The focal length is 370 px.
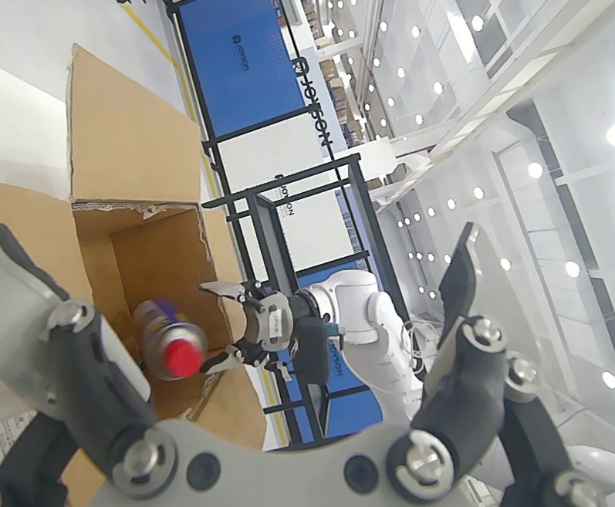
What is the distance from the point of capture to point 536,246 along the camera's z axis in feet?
16.963

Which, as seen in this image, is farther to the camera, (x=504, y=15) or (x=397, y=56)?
(x=397, y=56)

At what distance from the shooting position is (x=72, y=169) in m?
0.265

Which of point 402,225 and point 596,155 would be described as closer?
point 596,155

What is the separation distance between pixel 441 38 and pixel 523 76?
3.996 feet

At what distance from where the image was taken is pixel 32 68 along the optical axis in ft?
4.415

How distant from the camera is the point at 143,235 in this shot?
1.837ft

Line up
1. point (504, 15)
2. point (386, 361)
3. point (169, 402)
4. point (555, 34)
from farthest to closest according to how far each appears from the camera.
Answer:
point (504, 15), point (555, 34), point (386, 361), point (169, 402)

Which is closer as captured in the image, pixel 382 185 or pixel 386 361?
pixel 386 361

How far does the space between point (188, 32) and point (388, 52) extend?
3415 millimetres

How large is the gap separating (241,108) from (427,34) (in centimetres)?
339.1

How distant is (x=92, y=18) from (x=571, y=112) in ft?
16.548

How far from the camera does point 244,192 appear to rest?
1131 mm

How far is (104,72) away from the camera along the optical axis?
0.968 feet

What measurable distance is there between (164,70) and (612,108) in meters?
4.696

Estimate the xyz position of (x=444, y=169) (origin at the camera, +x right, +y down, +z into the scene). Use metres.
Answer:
(2.278, -1.391, 6.125)

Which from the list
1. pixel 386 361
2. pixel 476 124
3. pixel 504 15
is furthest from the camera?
pixel 476 124

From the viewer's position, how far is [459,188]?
5995 millimetres

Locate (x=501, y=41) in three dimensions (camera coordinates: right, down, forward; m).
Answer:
(2.439, -2.640, 4.410)

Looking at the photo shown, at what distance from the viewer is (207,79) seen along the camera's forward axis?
10.976 feet

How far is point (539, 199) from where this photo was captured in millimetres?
4931

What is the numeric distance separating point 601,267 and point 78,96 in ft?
18.971

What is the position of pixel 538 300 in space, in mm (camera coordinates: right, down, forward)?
(3210, 647, 5325)
